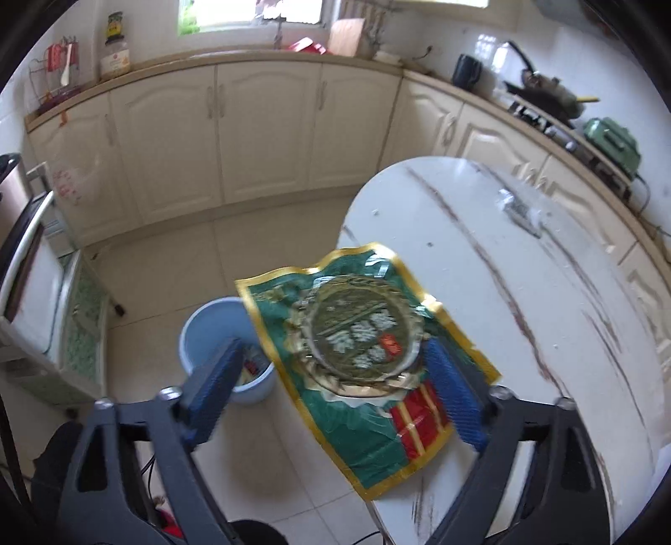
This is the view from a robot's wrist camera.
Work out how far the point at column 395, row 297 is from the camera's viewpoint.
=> Estimated at 12 cm.
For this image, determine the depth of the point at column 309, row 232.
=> The point at column 309, row 232 sits about 119 cm away.
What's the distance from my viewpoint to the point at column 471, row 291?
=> Around 15 cm.
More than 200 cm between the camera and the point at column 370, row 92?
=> no
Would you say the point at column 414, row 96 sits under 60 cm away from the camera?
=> no
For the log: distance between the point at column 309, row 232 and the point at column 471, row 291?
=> Roughly 108 cm in a straight line.
